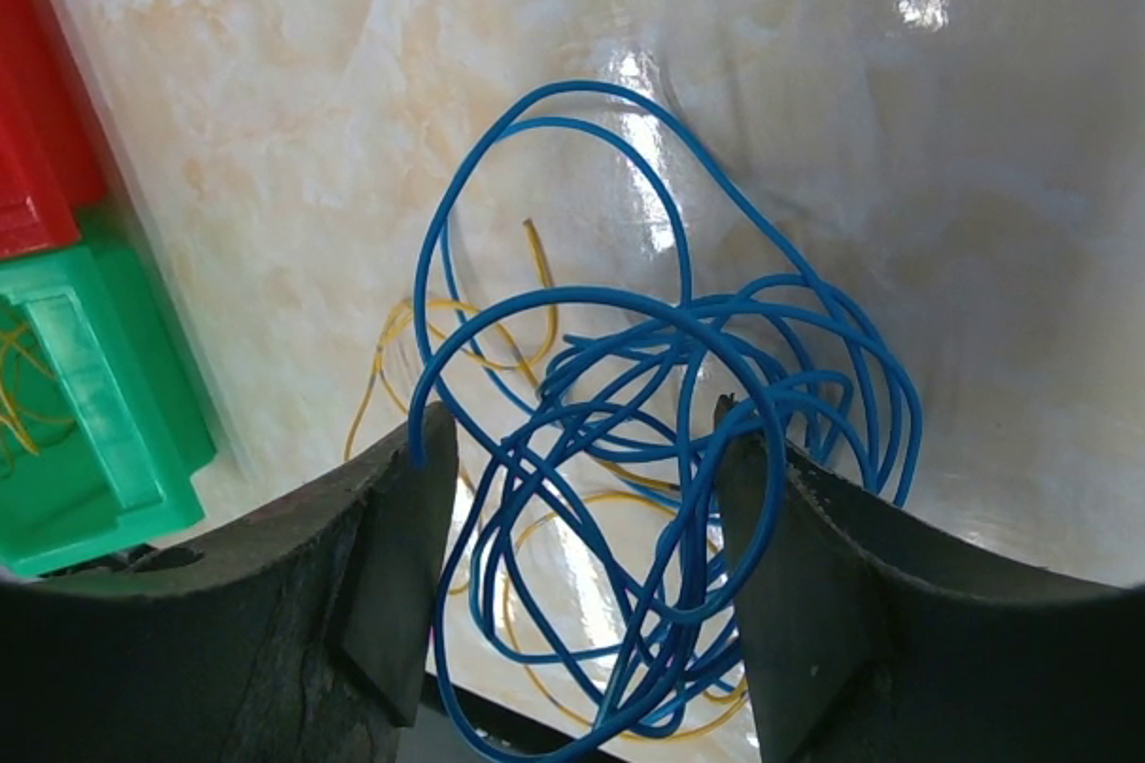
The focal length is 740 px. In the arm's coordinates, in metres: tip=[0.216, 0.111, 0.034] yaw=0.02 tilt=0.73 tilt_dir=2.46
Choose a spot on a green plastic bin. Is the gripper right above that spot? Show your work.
Green plastic bin: pixel (110, 418)
Where the gripper would land: (635, 378)
Offset right in the picture: about -0.215 m
Offset up in the picture: about -0.074 m
Picture right, in the arm's axes = (cos(yaw), sin(yaw)) = (cos(0.02), sin(0.02)) = (1.000, 0.020)
Picture up, in the arm's axes = (-sin(yaw), cos(yaw)) = (-0.020, 1.000)
Move = offset right * picture right + offset up * picture up = -0.215 * (1.000, 0.020) + (-0.074) * (-0.020, 1.000) = (-0.214, -0.078) m
New position = tip + move = (0.216, 0.111) + (-0.214, -0.078) = (0.002, 0.033) m
Distance to move = sqrt((-0.214)^2 + (-0.078)^2) = 0.228 m
Lined up (within 0.02 m)? 0.228 >= 0.02, so no
